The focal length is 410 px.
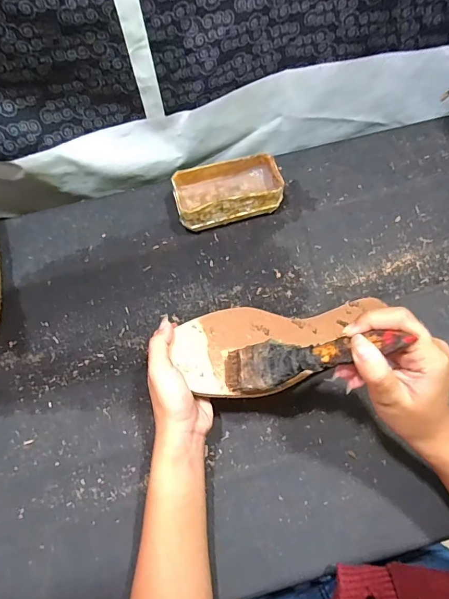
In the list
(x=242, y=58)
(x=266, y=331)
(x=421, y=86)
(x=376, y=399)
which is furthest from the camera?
(x=421, y=86)

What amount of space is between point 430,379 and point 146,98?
57.0 cm

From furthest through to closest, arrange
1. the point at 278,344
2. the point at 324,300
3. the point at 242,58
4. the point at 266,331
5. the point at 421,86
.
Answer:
the point at 421,86, the point at 242,58, the point at 324,300, the point at 266,331, the point at 278,344

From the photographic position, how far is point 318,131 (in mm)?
834

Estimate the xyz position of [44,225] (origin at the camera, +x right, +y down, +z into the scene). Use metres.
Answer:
(-0.228, -0.093, 0.528)

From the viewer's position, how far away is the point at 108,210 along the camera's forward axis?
52.7 centimetres

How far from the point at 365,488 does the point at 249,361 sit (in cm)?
16.7

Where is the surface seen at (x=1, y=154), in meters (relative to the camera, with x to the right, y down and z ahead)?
(-0.330, -0.214, 0.617)

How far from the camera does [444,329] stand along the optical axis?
0.441 m

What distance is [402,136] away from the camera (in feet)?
1.847

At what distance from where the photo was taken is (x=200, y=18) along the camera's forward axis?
1.860ft

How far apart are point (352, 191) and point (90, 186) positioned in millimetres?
447

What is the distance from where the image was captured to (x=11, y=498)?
0.391 metres

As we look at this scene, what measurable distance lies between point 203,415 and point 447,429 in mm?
192

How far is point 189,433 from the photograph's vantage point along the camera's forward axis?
34.6cm

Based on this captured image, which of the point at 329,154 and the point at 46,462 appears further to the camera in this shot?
the point at 329,154

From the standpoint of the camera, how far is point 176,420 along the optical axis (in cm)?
34.1

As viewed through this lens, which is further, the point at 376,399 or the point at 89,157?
the point at 89,157

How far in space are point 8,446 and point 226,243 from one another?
0.325 meters

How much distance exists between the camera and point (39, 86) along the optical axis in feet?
1.926

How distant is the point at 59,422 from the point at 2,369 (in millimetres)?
119

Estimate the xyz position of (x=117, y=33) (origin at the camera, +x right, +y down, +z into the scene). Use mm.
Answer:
(-137, -339, 541)

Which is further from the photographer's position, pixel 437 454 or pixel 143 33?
pixel 143 33
